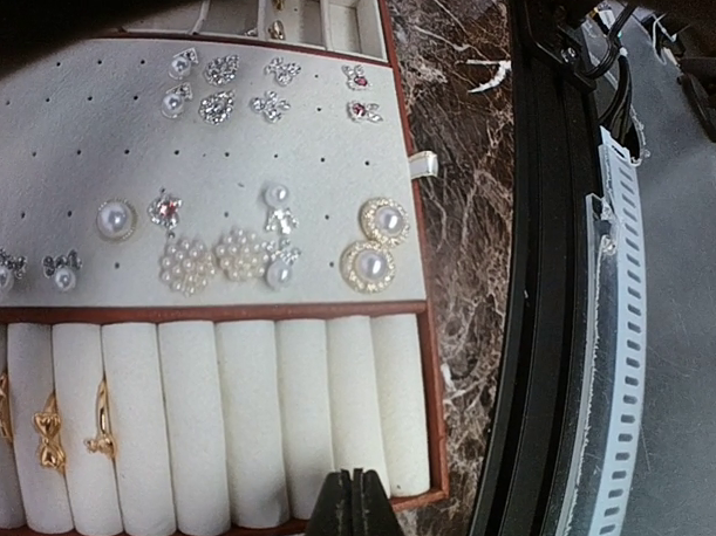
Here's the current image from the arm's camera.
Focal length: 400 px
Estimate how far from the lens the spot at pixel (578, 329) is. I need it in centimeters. The camera is 18.1 centimeters from the spot at pixel (578, 329).
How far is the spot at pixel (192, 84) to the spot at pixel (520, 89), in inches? About 7.3 inches.
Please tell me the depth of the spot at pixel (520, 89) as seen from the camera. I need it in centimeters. 21.0 centimeters or so.
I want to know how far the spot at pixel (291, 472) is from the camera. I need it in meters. It's 0.096 meters away.
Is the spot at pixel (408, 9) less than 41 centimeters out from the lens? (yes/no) yes
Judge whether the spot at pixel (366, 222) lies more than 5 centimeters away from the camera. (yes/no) yes
